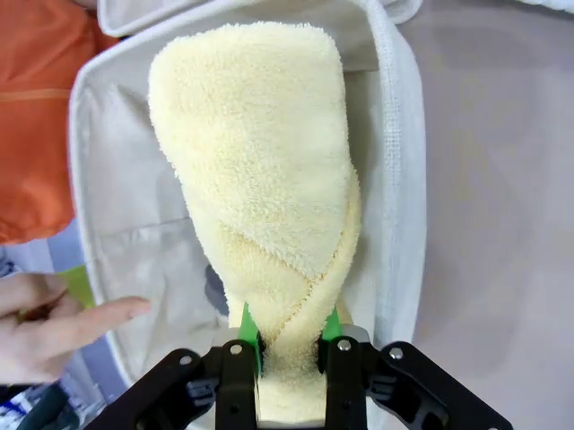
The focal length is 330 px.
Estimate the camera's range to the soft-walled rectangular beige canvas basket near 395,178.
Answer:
113 mm
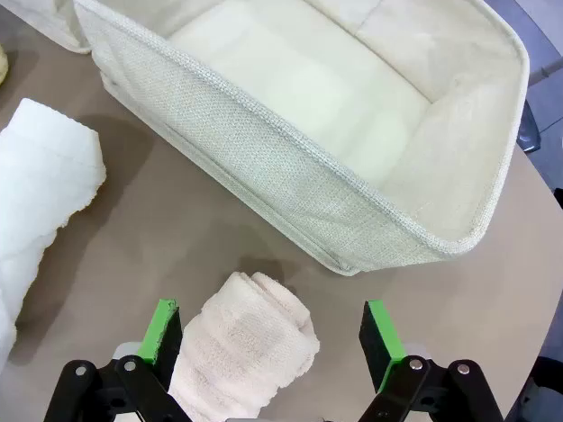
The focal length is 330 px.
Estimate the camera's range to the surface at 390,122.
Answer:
284 mm
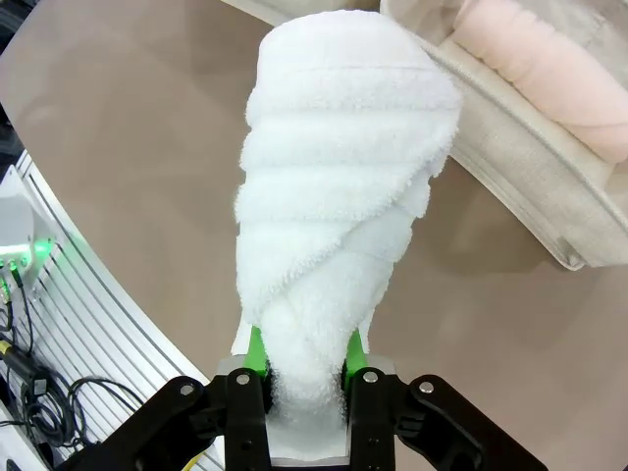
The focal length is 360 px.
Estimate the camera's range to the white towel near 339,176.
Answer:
106 mm
